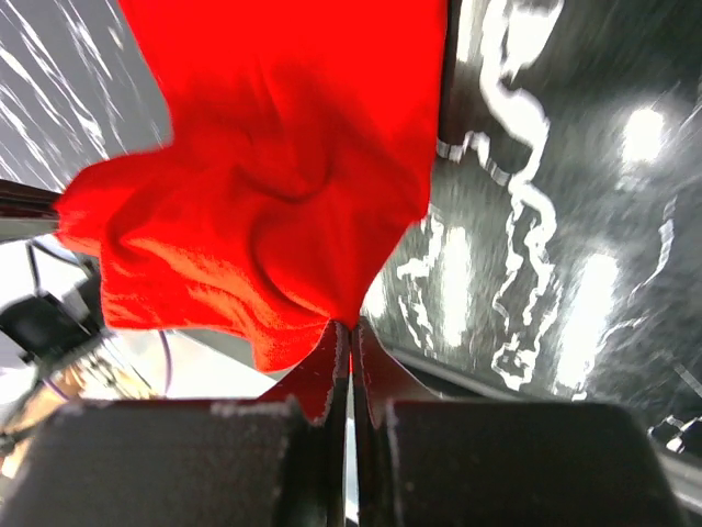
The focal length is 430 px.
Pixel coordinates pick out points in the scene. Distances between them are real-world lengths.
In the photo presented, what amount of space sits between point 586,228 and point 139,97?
27.3 centimetres

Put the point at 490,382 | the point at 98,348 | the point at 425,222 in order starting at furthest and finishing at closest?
the point at 98,348 → the point at 490,382 → the point at 425,222

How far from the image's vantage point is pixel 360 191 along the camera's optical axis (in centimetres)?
19.7

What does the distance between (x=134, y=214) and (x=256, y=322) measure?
68 mm

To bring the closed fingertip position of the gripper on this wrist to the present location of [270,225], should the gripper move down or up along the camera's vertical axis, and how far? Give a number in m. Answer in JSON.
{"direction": "up", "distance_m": 0.036}

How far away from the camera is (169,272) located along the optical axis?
0.170m

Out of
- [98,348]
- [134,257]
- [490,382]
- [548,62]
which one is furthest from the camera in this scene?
[98,348]

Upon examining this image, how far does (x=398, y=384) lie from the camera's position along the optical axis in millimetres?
86

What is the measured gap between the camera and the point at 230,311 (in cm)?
16.8

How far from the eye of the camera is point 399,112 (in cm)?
17.4

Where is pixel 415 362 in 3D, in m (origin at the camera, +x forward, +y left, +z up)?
(0.310, -0.043, -0.068)

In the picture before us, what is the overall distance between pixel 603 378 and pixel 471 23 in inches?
7.19

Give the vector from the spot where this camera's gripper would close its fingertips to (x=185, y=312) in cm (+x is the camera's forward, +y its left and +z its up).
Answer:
(2.5, 6.7, 0.1)

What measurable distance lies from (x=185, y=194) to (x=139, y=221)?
21 mm

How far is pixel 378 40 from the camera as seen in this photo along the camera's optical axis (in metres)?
0.162

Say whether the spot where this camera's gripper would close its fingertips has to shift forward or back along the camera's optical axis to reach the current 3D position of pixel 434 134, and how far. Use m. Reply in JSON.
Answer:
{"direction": "forward", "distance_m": 0.025}

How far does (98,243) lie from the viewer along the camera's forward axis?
0.194 metres

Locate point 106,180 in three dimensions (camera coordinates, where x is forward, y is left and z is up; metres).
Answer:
(0.195, 0.114, 0.040)

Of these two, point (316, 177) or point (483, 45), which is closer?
point (483, 45)

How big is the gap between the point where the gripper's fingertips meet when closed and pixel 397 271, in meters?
0.109

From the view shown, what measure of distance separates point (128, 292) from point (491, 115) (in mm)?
159

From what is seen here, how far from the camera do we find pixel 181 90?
235 mm

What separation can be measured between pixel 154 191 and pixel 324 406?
5.88 inches

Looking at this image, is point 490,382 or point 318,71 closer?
point 318,71

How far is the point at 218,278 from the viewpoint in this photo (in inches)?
6.38

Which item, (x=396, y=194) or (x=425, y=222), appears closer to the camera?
(x=396, y=194)

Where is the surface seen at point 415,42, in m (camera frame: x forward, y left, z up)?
(0.157, -0.022, 0.083)
